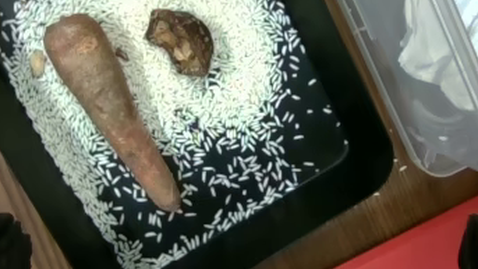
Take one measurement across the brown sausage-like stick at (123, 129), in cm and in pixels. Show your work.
Real span ≈ 12.4 cm
Edge pixels: (61, 18), (169, 211)
Span in the image = √((169 - 61)² + (211 - 18)²) = 221 px
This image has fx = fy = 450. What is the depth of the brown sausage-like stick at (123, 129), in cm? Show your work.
Distance = focal length × real span / span in the image = 450 × 12.4 / 221 = 25.2 cm
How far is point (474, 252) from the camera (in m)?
0.090
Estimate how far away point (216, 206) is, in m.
0.285
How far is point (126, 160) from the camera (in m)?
0.254
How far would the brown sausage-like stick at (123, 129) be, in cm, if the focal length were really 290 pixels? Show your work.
Distance = focal length × real span / span in the image = 290 × 12.4 / 221 = 16.3 cm
